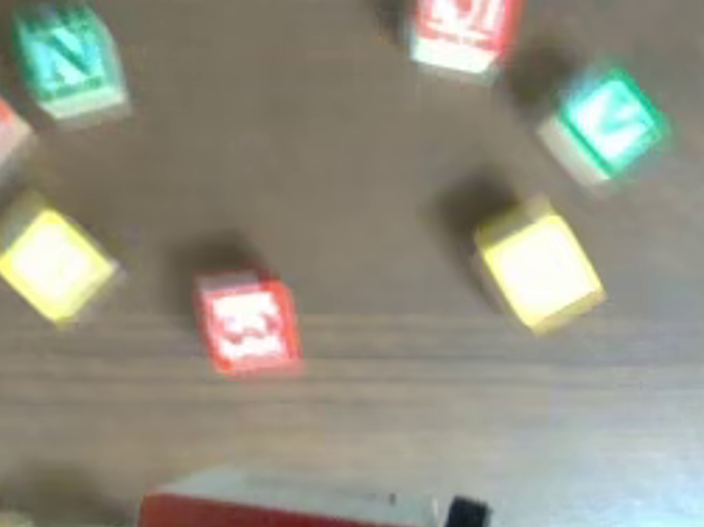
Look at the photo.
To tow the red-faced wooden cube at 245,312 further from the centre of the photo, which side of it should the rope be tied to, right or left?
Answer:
left
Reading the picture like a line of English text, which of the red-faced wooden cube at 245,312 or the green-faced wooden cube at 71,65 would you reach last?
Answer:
the red-faced wooden cube
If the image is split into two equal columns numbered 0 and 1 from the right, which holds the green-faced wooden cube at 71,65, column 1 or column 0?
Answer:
column 1
